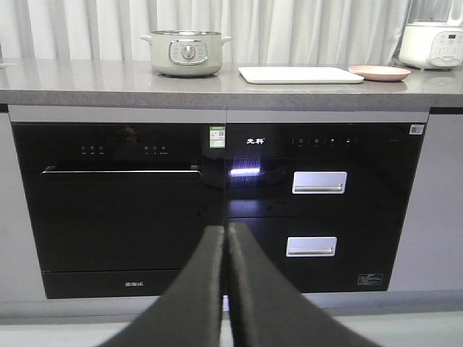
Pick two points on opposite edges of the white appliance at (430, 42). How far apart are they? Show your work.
Physical size ≈ 17.3 cm
Endpoints: (430, 22), (430, 68)
Apparent size = 68 - 22 = 46 px
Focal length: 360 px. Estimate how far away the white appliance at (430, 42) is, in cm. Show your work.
Depth = focal length · physical size / apparent size = 360 · 17.3 / 46 = 135.4 cm
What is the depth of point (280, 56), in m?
1.560
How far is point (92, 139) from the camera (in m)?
1.000
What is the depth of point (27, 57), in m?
1.532
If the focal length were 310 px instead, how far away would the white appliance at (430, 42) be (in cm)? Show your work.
Depth = focal length · physical size / apparent size = 310 · 17.3 / 46 = 116.6 cm
